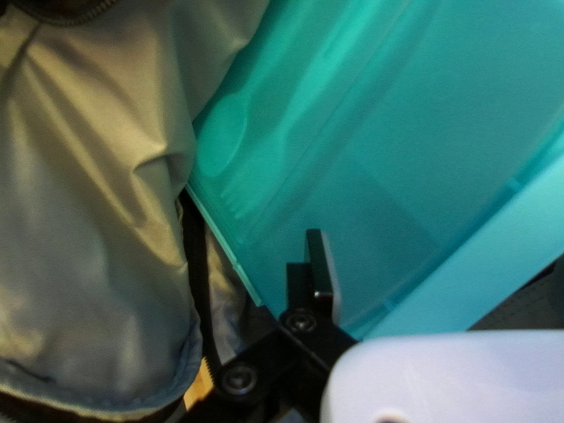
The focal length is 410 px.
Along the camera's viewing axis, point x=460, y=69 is 14.6 centimetres out.
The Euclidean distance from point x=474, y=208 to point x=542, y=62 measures 4.9 centimetres.
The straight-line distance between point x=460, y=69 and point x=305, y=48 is 7.0 centimetres.
